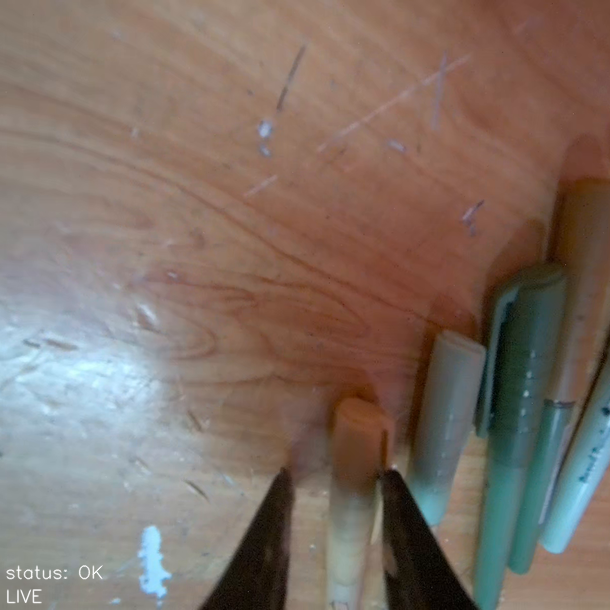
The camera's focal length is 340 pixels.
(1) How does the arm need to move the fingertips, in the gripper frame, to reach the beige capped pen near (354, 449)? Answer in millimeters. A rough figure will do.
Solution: 5 mm to the right; 15 mm up; 0 mm forward
